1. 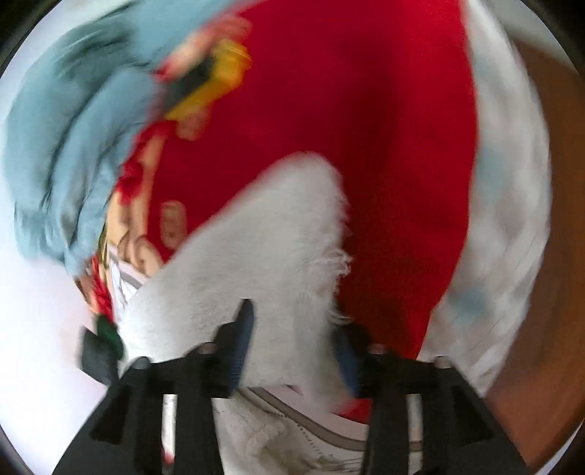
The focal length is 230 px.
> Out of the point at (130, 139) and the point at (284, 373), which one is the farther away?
the point at (130, 139)
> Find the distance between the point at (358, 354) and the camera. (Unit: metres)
approximately 0.077 m
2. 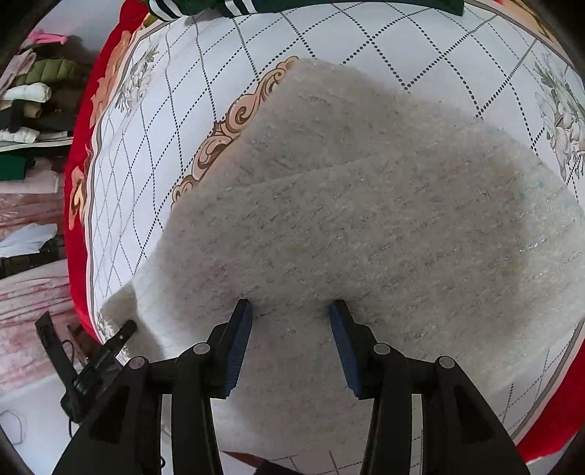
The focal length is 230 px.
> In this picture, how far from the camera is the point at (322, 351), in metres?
approximately 0.112 m
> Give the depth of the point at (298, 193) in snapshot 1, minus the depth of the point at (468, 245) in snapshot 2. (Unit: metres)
0.067 m
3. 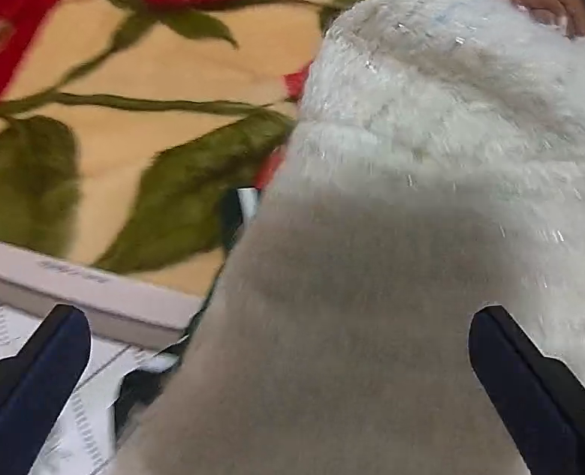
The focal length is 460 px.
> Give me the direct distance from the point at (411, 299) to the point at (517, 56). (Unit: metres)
approximately 0.085 m
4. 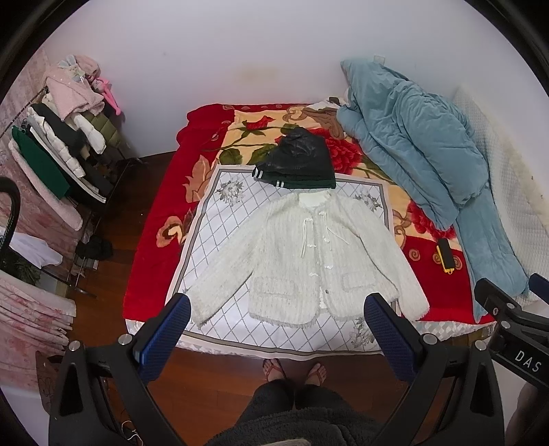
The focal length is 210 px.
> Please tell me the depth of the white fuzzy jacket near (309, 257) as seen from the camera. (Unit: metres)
approximately 0.733 m
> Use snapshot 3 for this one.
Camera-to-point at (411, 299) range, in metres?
approximately 0.142 m
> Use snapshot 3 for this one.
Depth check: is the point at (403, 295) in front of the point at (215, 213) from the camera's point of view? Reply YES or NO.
YES
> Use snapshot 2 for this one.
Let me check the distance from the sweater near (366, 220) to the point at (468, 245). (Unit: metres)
approximately 0.051 m
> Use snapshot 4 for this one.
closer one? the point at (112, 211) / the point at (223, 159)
the point at (223, 159)
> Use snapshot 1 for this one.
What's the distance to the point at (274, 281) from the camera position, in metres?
approximately 0.160 m
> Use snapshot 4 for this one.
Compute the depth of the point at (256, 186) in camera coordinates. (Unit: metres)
approximately 0.910 m
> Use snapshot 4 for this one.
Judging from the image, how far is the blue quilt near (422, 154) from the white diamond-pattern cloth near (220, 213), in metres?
approximately 0.952 m
